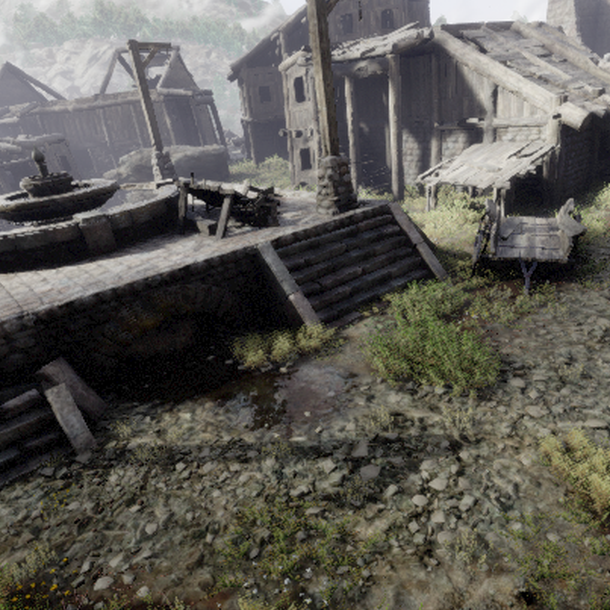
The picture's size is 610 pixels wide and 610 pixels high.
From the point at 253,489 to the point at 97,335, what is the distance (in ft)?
13.6

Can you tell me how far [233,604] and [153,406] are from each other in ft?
13.0

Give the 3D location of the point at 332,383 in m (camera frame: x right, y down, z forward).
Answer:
(0.45, 1.27, 7.60)

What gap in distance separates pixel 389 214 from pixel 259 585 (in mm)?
8956

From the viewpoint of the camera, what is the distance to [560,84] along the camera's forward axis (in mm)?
16719

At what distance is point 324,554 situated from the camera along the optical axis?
4498mm

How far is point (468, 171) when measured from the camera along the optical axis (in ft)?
51.7

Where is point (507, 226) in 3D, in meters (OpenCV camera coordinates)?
(4.88, -1.85, 11.55)

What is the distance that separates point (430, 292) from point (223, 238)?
4.62 m

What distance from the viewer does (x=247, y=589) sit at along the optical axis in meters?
4.41

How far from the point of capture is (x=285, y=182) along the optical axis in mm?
25866

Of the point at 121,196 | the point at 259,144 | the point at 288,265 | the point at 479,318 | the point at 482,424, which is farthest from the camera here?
the point at 259,144

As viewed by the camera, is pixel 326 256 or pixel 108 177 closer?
pixel 326 256

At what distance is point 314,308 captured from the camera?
9537 mm

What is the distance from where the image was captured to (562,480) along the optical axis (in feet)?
16.7

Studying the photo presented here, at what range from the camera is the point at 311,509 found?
520cm

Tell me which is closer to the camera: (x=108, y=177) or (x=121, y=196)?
(x=121, y=196)

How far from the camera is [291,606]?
12.8 feet

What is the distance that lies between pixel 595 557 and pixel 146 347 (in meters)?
8.23

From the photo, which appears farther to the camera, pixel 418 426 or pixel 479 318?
pixel 479 318

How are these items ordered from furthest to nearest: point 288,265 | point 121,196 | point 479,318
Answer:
point 121,196 → point 288,265 → point 479,318

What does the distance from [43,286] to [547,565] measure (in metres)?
8.93

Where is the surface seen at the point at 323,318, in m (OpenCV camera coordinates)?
(0.37, 0.30, 9.42)
